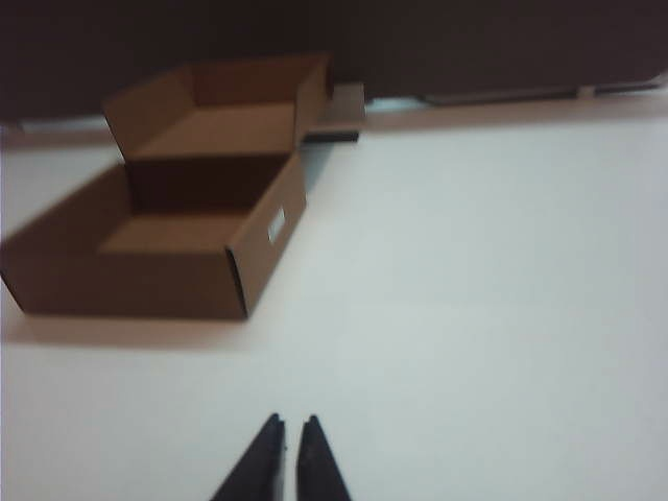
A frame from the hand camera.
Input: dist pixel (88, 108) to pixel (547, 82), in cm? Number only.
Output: 75.6
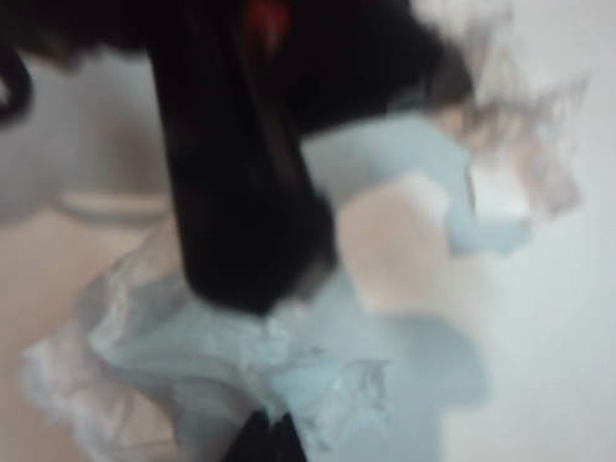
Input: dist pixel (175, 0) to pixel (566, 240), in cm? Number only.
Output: 16.3
